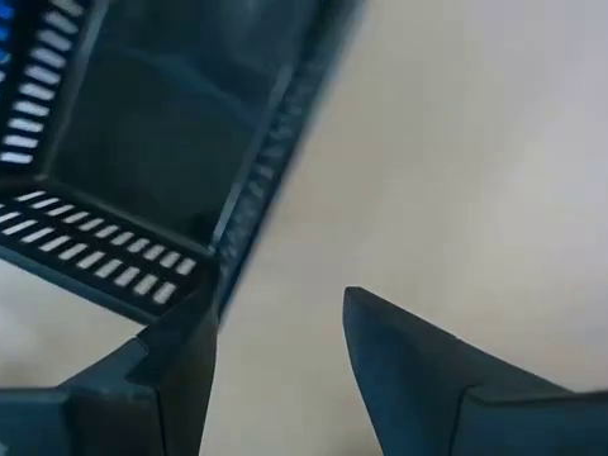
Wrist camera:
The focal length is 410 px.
the black basket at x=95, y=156 horizontal offset from tool tip: 7.8 cm to the left
forward reach from the fingertips to the black basket: 9.0 cm
vertical TCP jog to the black basket in wrist frame: 2.4 cm up
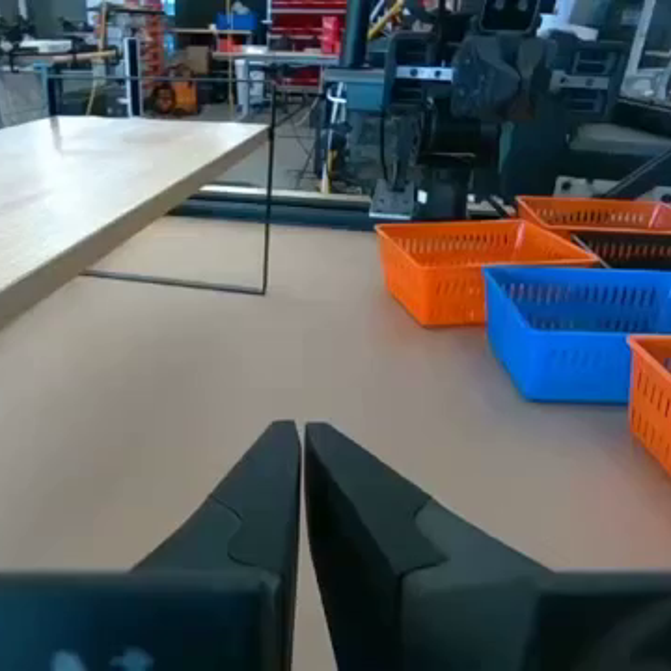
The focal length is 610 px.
the blue basket at x=563, y=310 horizontal offset from tool tip: 21.7 cm to the right
forward reach from the fingertips to the blue basket at x=563, y=310: 31.9 cm
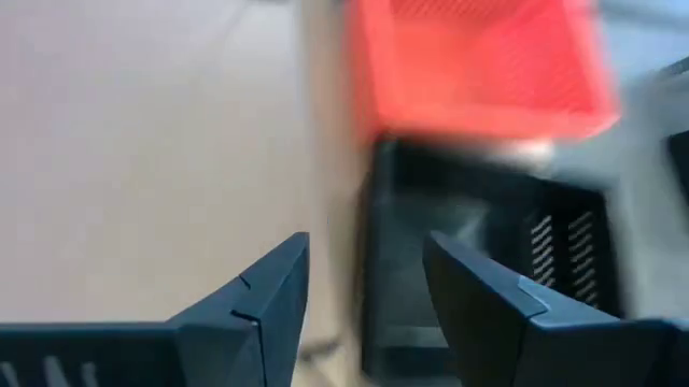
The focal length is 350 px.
the black basket at x=530, y=219 horizontal offset from tool tip: 21.8 cm to the right
forward reach from the fingertips to the black basket at x=530, y=219: 29.7 cm
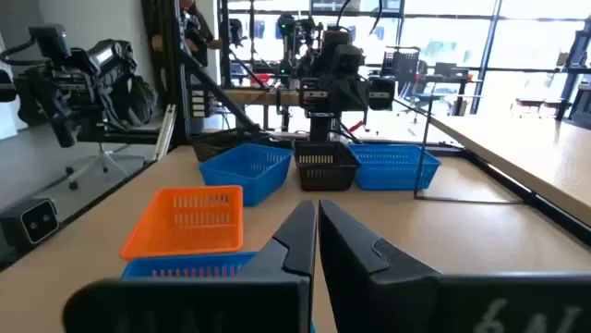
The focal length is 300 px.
forward reach from the fingertips to the black basket at x=320, y=179: 38.8 cm
